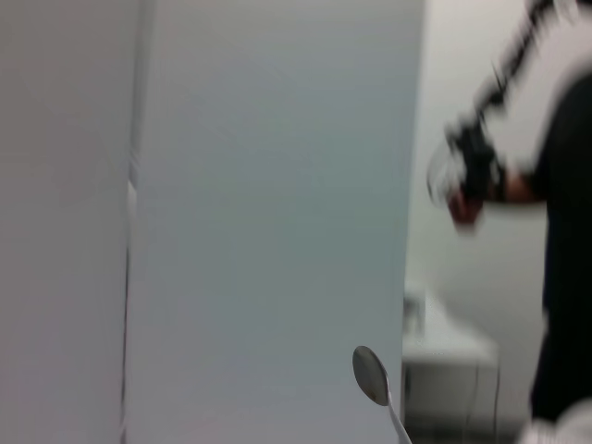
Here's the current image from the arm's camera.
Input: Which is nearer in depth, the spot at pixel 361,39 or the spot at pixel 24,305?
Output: The spot at pixel 24,305 sits closer.
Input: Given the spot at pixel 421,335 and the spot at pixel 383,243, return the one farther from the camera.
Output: My answer is the spot at pixel 421,335.
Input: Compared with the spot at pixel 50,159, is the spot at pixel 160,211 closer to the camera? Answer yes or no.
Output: No.
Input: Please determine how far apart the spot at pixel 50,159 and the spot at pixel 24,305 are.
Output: My estimate is 0.150 metres.
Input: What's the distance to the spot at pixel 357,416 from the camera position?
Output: 0.772 metres.
